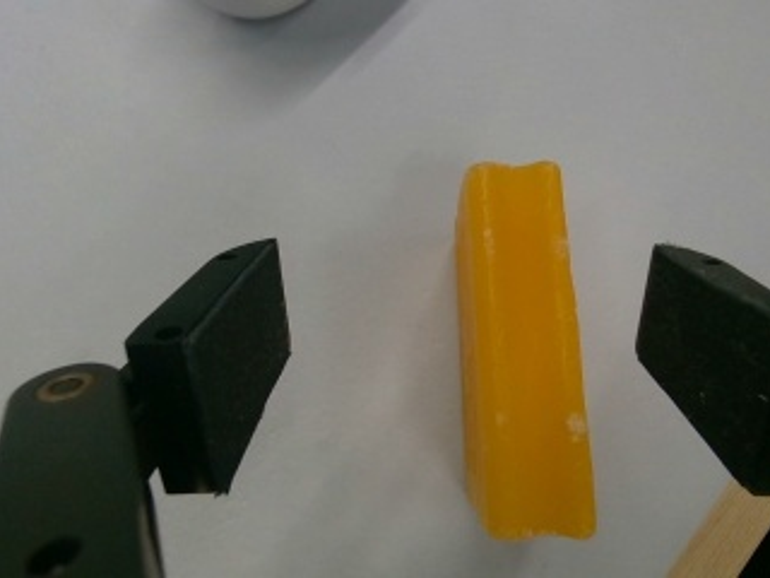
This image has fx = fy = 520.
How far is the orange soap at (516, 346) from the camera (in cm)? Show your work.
True size ≈ 10.3 cm
Endpoints: (499, 165), (534, 534)
Size in the image = √((534 − 499)² + (534 − 165)²) = 371 px
Distance = focal length × true size ÷ size in the image = 520 × 10.3 ÷ 371 = 14.4 cm
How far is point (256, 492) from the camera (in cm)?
19.4
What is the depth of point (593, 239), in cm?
22.4
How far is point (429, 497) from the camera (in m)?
0.196
